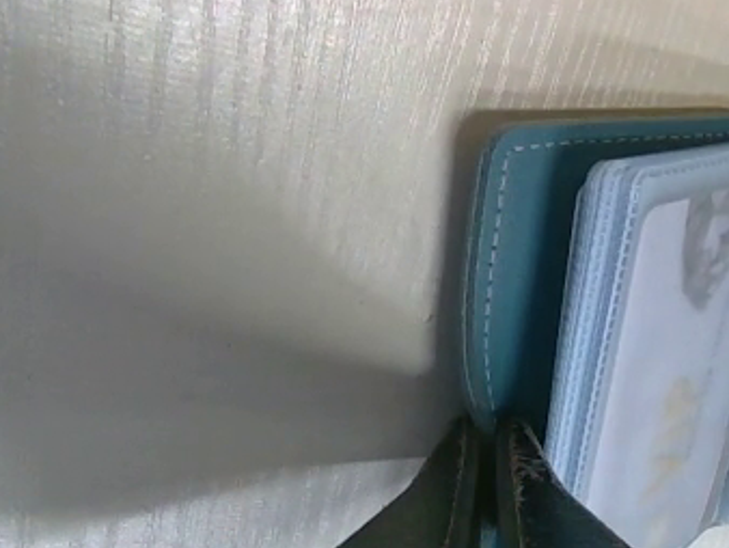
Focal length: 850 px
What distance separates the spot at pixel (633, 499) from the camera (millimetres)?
approximately 153 millimetres
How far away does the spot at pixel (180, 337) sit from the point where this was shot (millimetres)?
approximately 117 millimetres
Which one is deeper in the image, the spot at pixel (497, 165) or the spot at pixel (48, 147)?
the spot at pixel (497, 165)
